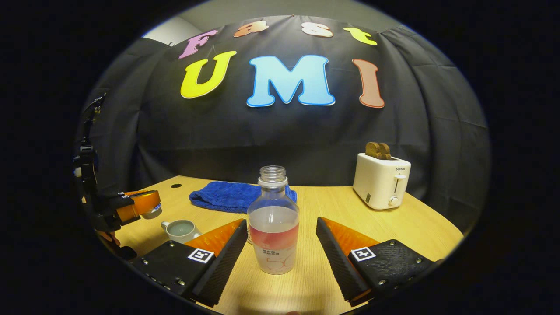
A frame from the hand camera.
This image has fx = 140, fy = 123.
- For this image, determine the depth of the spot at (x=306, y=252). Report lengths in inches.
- 8.3 inches.
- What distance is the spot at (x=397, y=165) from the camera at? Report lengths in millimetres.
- 272 millimetres.
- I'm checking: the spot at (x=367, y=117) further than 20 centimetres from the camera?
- Yes.
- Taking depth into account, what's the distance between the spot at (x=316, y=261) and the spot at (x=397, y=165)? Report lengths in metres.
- 0.323 metres.
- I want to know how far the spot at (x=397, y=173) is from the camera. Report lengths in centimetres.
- 27.3 centimetres.
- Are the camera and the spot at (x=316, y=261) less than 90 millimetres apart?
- No.
